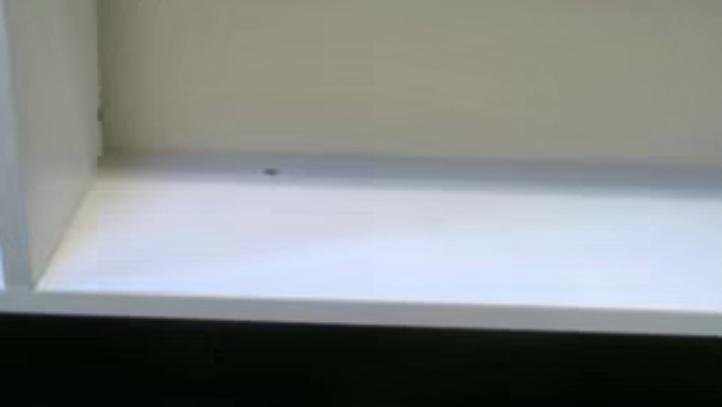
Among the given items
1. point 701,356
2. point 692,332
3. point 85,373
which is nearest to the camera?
point 692,332

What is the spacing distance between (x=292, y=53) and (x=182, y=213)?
0.141 metres

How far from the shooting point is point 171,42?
0.451 m

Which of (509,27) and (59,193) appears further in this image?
(509,27)

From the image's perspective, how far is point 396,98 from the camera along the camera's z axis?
0.490 meters

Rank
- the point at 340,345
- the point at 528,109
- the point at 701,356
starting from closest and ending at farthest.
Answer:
the point at 340,345 < the point at 701,356 < the point at 528,109

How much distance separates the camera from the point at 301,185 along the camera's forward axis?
1.465ft

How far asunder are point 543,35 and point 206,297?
298 millimetres

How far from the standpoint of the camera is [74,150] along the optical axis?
0.364 metres

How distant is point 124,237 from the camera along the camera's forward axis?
0.348 m

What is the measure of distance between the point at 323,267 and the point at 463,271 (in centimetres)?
6.8

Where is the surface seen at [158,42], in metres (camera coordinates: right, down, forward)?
(-0.130, -0.103, 0.449)

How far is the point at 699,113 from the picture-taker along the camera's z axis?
52.6 cm

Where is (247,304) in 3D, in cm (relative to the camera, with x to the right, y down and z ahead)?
(-5.0, 4.4, 30.6)

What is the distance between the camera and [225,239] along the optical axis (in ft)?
1.179

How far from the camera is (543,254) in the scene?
384 millimetres

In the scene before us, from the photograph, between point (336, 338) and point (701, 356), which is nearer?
point (336, 338)

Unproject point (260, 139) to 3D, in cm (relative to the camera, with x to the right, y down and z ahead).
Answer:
(-7.0, -4.3, 48.6)

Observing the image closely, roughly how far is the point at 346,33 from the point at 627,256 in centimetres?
21.3

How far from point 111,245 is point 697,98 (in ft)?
1.303

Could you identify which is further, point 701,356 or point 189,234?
point 701,356

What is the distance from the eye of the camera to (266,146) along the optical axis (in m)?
0.489

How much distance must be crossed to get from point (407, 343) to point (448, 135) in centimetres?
15.0
